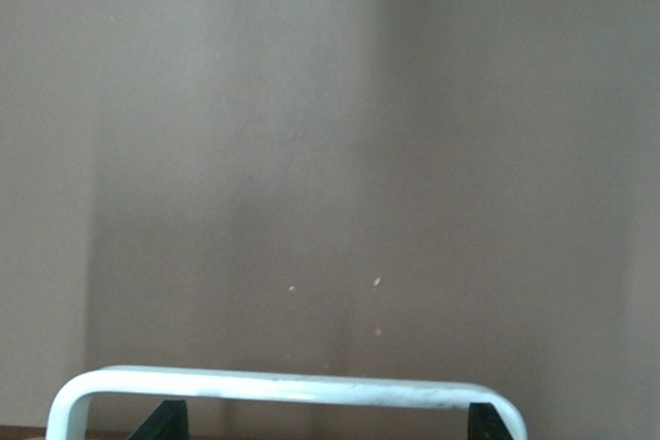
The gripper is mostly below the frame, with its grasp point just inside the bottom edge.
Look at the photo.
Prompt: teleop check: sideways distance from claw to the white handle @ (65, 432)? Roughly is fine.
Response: 95 mm to the left.

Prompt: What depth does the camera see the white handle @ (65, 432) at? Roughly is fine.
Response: 170 mm.

